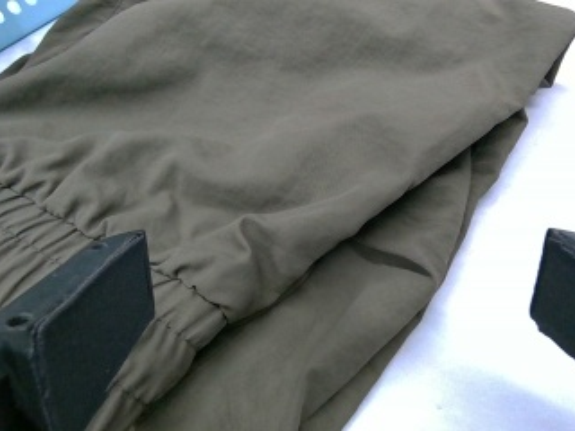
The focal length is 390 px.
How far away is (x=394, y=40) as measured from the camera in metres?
0.167

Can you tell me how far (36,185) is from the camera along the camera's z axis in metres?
0.145

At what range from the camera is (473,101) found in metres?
0.130

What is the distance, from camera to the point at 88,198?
14.1cm

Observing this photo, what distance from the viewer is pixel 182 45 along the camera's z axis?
0.596 ft

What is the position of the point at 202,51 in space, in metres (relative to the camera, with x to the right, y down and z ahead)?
(-0.039, -0.076, 0.182)

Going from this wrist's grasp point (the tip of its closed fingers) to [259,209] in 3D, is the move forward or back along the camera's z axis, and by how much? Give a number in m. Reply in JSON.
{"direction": "forward", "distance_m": 0.025}

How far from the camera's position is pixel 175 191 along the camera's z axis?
14.7 cm

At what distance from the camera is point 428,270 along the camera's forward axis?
0.366 ft

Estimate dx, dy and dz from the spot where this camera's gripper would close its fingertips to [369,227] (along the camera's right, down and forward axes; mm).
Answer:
(12, -3, 10)

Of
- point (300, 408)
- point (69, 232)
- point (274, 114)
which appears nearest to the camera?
point (300, 408)

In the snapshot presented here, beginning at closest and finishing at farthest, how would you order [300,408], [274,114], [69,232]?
[300,408], [69,232], [274,114]

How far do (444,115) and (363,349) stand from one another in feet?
0.256

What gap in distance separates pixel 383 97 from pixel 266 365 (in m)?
0.103

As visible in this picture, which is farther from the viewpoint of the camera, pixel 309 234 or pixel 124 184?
pixel 124 184

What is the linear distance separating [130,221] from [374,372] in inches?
3.78

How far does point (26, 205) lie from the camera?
14.1 cm

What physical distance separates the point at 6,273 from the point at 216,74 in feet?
0.374

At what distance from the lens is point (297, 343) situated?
12.0 centimetres

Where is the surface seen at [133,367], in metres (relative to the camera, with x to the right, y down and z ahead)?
(-0.043, 0.043, 0.112)

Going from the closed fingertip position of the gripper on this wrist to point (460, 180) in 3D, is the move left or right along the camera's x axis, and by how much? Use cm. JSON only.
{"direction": "right", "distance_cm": 4.3}

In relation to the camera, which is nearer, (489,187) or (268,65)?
(489,187)

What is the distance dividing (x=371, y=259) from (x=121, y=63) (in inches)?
5.68

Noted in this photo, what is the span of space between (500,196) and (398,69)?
67mm

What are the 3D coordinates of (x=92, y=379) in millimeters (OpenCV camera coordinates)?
(-33, 28, 68)

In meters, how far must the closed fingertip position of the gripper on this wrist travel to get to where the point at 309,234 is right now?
0.007
